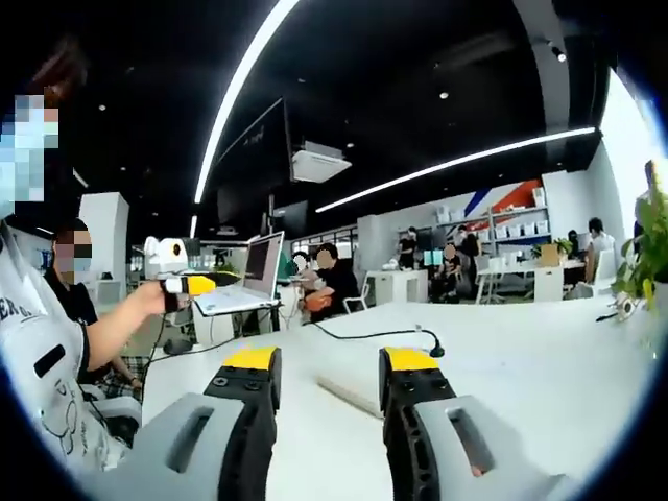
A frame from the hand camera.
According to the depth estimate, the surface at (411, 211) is 5.40 m from the camera.
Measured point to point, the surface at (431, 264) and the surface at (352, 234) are 2.89 m apart.
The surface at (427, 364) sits 0.08 m from the camera.
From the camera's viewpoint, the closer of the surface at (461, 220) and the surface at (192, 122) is the surface at (192, 122).
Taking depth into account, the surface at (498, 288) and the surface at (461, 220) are 1.78 m apart.
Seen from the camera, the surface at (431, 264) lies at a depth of 3.76 m.
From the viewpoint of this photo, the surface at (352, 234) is 6.27 m away.
